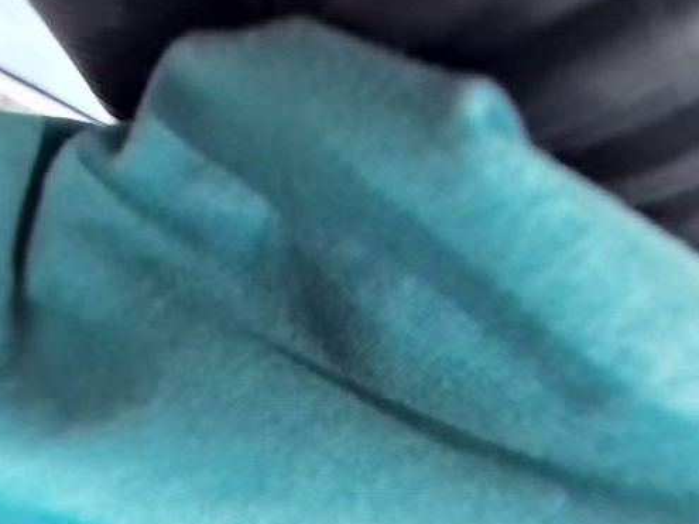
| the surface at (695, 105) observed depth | 8.1 centimeters. |
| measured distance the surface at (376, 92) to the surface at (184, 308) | 4.3 centimeters. |
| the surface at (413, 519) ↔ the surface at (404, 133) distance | 5.6 centimeters. |
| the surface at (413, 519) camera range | 5.8 centimeters. |
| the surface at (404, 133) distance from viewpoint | 6.6 centimeters. |
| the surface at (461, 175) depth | 6.2 centimeters. |
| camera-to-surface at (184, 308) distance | 6.1 centimeters. |
